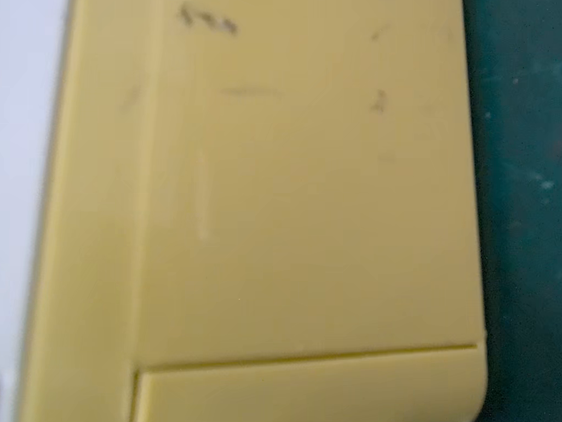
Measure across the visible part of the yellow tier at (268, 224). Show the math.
Real size ≈ 7.0 cm
Edges: (41, 224), (476, 224)
Apparent size = 476 - 41 = 435 px
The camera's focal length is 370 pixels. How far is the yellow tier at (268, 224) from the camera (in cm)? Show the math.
Depth = focal length × real size / apparent size = 370 × 7.0 / 435 = 6.0 cm
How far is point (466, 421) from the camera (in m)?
0.071
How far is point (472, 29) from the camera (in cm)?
8.7
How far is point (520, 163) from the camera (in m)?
0.074
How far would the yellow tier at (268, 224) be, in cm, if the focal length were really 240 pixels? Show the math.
Depth = focal length × real size / apparent size = 240 × 7.0 / 435 = 3.9 cm
